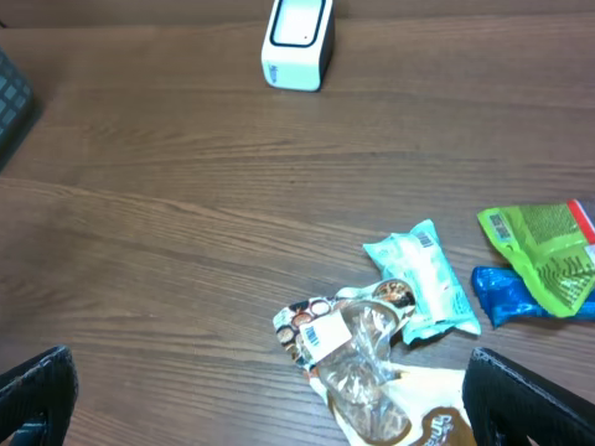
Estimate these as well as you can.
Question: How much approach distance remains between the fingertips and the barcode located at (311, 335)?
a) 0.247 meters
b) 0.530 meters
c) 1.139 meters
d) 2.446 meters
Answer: a) 0.247 meters

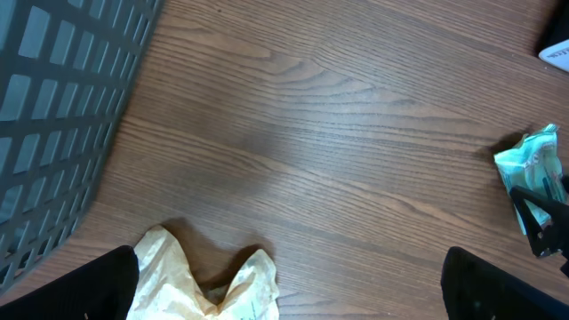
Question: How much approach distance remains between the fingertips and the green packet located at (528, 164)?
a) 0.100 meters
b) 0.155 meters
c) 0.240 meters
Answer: c) 0.240 meters

